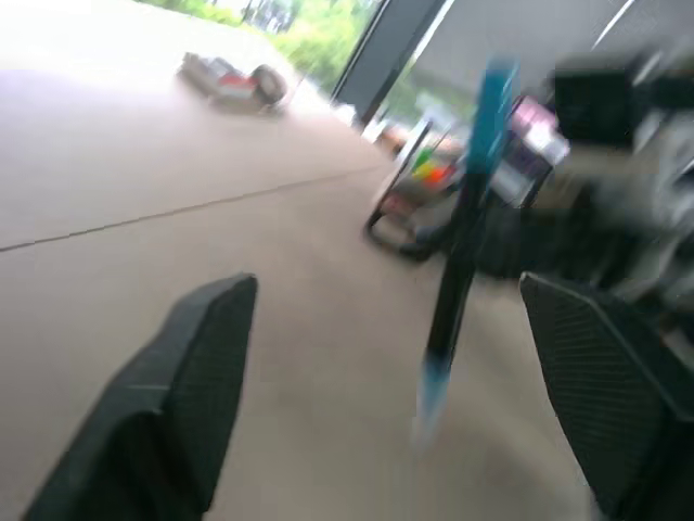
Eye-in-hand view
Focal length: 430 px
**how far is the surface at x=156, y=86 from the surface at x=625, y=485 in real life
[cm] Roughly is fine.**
Around 53 centimetres, point to point.

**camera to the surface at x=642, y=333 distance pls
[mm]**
68 millimetres, roughly.

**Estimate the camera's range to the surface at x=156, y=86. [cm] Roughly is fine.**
Maybe 47 centimetres.

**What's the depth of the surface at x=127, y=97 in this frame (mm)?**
Its depth is about 420 millimetres.

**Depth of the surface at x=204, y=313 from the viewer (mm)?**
Looks like 75 millimetres.

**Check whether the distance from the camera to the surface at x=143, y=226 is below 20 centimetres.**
No

